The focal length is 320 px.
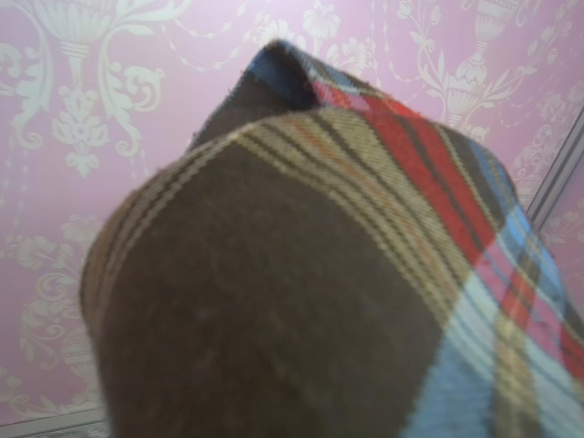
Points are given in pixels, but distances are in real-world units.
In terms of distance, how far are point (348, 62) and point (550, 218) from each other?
591 mm

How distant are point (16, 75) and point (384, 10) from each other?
44.2 centimetres

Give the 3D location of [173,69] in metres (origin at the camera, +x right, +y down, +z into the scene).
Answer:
(-0.139, -0.163, 0.372)

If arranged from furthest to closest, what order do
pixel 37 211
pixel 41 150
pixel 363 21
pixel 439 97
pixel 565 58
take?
pixel 565 58
pixel 439 97
pixel 363 21
pixel 37 211
pixel 41 150

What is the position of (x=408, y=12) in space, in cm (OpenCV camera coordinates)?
(15.5, -26.0, 45.8)

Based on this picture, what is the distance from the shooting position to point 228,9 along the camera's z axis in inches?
14.63

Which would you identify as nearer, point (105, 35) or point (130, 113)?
point (105, 35)

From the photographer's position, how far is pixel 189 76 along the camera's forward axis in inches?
15.03

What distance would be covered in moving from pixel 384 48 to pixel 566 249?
586mm

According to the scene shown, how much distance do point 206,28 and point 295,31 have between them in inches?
4.38

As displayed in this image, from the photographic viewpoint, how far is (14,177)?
34.6 centimetres

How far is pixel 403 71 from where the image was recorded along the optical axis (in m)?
0.49

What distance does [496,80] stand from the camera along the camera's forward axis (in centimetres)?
56.6

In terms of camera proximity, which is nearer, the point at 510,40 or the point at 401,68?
the point at 401,68

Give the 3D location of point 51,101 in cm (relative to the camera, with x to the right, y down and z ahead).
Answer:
(-26.3, -12.0, 33.5)

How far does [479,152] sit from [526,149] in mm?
729

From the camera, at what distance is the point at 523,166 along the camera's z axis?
27.01 inches

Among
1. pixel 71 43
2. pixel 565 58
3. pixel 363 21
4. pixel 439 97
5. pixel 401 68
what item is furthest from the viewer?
pixel 565 58

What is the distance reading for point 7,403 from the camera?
1.475 ft

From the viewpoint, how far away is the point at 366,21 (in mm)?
441

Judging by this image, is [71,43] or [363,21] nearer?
[71,43]

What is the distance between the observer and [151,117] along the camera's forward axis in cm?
38.1

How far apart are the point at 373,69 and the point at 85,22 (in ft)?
1.18
